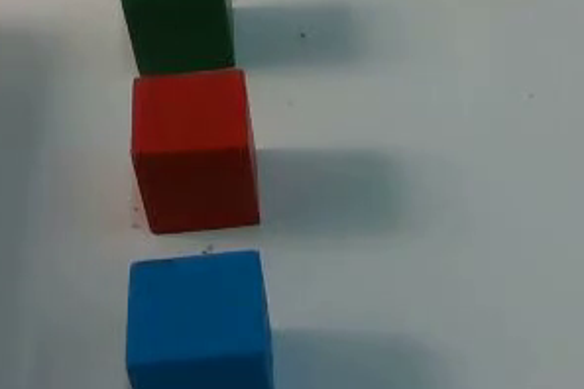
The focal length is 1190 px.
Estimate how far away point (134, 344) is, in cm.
41.4
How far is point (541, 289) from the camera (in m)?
0.48
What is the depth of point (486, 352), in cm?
46.7
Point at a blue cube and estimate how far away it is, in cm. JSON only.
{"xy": [199, 344], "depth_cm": 41.3}
